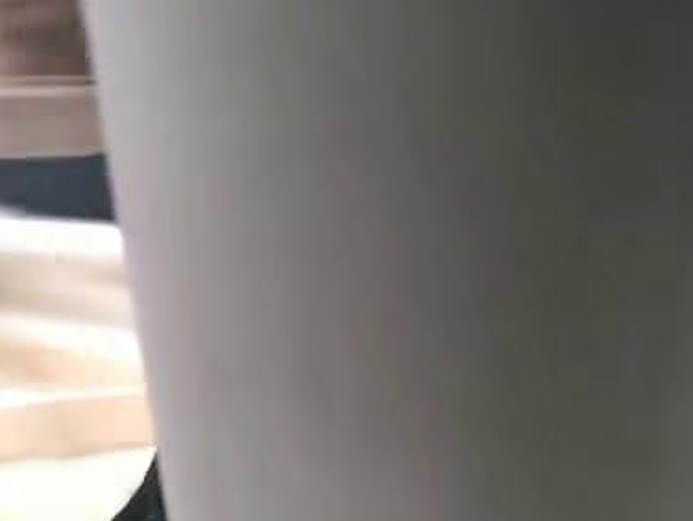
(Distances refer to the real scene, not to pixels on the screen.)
The vector from point x=479, y=272 to point x=364, y=385 has a length of 1 cm.
A straight line from point x=618, y=422 to point x=616, y=52 would be 2 cm long.
From the viewpoint of this photo, point x=479, y=272 is 5 cm away.
In the real scene, point x=634, y=254 and point x=337, y=230 are separated by 2 cm, point to point.
In camera coordinates, point x=618, y=422 has a depth of 5 cm.
